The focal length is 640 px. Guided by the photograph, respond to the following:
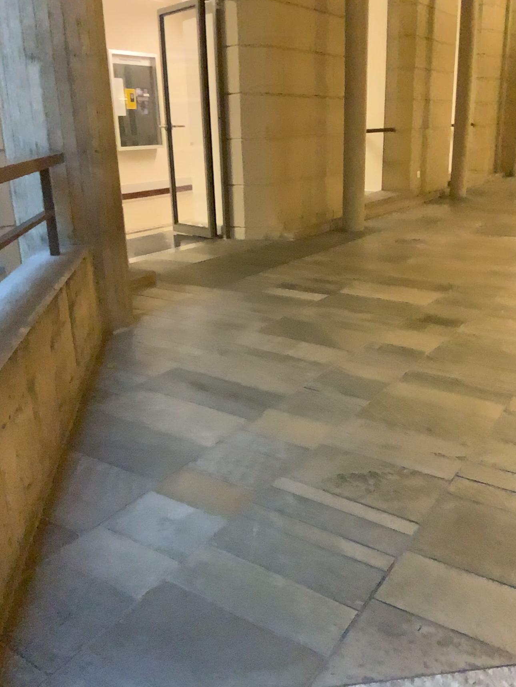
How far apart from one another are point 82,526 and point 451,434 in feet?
4.12

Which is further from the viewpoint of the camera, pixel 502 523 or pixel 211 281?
pixel 211 281

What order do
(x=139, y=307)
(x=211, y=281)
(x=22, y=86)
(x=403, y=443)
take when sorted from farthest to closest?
1. (x=211, y=281)
2. (x=139, y=307)
3. (x=22, y=86)
4. (x=403, y=443)

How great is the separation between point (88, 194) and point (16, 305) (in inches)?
44.4

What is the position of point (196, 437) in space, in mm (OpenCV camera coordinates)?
(-217, 331, 2265)

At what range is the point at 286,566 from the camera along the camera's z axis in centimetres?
160

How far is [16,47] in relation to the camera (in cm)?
282

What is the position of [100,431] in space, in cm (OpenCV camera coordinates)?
(-57, 32, 232)

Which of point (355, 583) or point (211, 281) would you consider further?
point (211, 281)

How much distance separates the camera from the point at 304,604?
1.47 meters

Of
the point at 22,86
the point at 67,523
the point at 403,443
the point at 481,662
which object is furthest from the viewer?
the point at 22,86

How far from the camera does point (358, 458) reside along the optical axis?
209cm

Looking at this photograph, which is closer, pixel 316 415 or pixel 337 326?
pixel 316 415

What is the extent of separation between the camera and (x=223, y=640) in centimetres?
138

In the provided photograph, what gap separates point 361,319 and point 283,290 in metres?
0.79

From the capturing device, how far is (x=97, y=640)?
4.56ft

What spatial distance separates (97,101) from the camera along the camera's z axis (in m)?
2.99

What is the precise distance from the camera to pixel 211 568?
1592 mm

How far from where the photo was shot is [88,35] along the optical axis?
2898mm

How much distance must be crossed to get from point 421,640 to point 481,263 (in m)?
3.77

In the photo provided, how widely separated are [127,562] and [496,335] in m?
2.26

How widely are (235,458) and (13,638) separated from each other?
884mm

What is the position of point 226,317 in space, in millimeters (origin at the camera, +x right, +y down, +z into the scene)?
(-178, -150, 3605)
